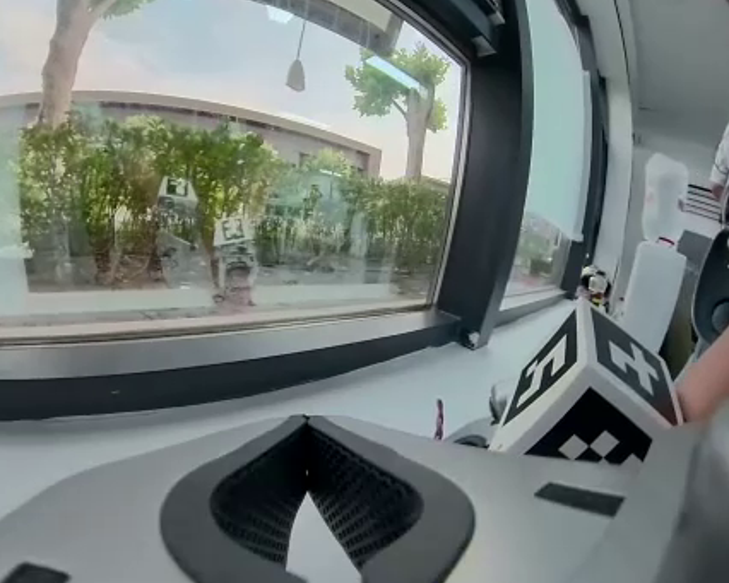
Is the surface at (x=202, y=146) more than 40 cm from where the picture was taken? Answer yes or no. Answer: No.
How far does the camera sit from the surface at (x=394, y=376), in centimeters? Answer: 38.5 cm.
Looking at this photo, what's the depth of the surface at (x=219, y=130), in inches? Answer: 9.7 in.
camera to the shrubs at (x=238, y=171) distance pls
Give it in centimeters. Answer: 27.7 cm.
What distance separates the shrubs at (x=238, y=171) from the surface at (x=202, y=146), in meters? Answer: 0.054 m.
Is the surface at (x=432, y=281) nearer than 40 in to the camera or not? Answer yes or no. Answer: Yes.
